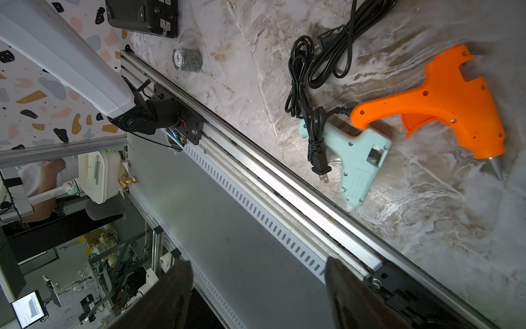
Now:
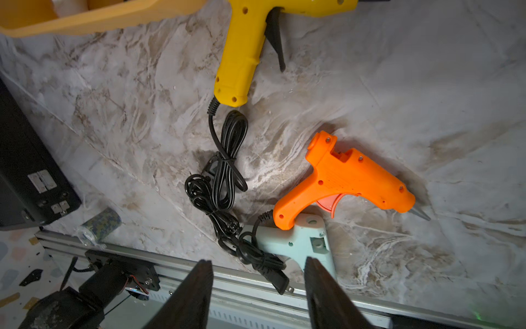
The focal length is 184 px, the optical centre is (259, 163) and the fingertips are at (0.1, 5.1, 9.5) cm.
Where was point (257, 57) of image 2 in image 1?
out of view
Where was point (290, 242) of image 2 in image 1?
[351, 142]
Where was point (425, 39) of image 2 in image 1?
out of view
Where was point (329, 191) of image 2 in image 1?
[427, 106]
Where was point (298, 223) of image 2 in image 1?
[371, 128]
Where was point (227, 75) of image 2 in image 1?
out of view
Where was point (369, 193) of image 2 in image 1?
[465, 124]
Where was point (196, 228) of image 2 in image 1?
[263, 103]
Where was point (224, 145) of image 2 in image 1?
[357, 17]
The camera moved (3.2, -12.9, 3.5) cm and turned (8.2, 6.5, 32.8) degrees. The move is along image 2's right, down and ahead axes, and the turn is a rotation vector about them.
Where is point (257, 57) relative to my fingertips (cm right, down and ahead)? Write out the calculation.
In image 1: out of view, so can't triangulate
Estimated depth ≈ 16.0 cm
Right of the camera ≈ -0.1 cm
Down from the camera ≈ -8.6 cm
From the fingertips = (right, down, depth) − fingertips = (-0.1, -8.6, 16.0) − (0.1, 5.1, 9.5) = (-0.2, -13.7, 6.5) cm
Would the fingertips close on that exact spot? no
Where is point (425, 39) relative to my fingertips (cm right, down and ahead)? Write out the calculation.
In image 1: out of view, so can't triangulate
Estimated depth ≈ 13.6 cm
Right of the camera ≈ 12.3 cm
Down from the camera ≈ -8.5 cm
From the fingertips = (right, down, depth) − fingertips = (12.3, -8.5, 13.6) − (0.1, 5.1, 9.5) = (12.2, -13.6, 4.1) cm
Would the fingertips close on that exact spot? no
